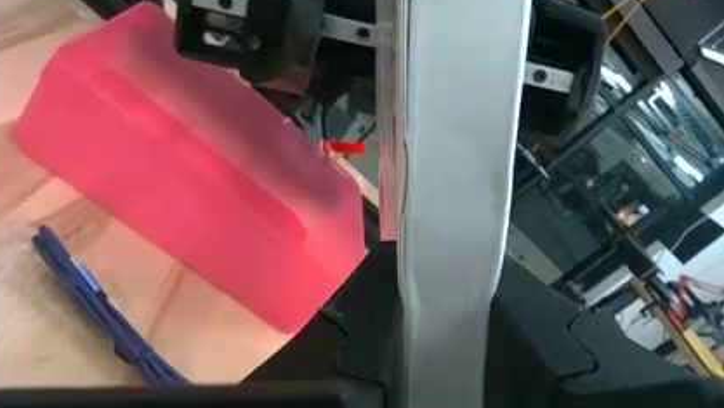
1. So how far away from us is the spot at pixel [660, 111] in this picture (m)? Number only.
4.355
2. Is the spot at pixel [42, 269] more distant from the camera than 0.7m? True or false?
false
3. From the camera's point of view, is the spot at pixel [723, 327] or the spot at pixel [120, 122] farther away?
spot at pixel [723, 327]
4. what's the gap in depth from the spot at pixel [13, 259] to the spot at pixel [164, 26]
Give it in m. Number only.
0.182
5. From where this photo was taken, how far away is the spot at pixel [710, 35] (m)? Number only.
4.082
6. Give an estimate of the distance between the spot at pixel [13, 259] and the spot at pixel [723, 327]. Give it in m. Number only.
3.854
